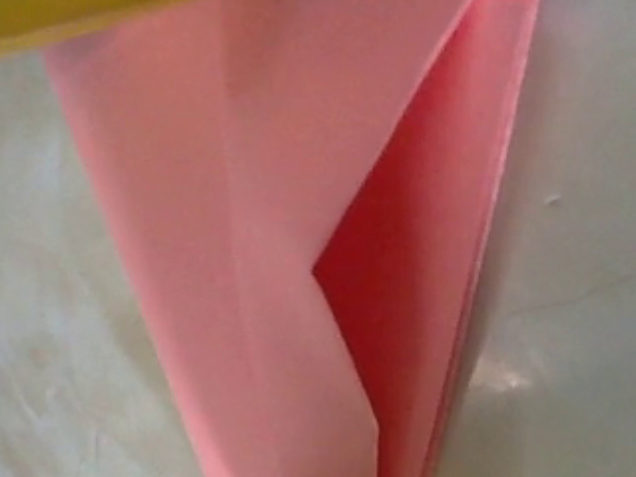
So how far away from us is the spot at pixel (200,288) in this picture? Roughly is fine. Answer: Roughly 10cm.
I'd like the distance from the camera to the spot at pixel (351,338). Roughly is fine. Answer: Roughly 8cm.
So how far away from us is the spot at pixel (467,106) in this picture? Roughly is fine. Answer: Roughly 7cm.
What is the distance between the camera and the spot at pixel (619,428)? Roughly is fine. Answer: Roughly 6cm.
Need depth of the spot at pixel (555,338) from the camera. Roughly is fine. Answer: Roughly 7cm.
